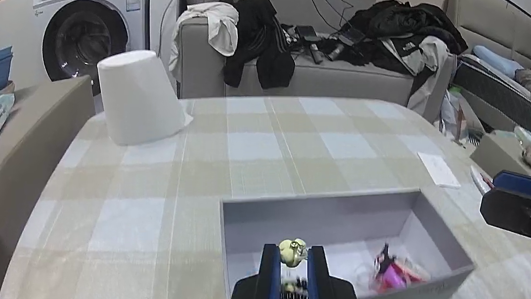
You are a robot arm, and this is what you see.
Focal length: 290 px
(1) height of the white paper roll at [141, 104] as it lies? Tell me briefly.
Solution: It's 11.8 cm tall.
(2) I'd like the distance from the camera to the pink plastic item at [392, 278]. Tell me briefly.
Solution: Somewhere near 21.3 cm.
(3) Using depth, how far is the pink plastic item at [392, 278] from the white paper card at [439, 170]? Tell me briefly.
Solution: The distance is about 27.0 cm.
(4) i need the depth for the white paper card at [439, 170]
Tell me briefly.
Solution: Roughly 41.5 cm from the viewpoint.
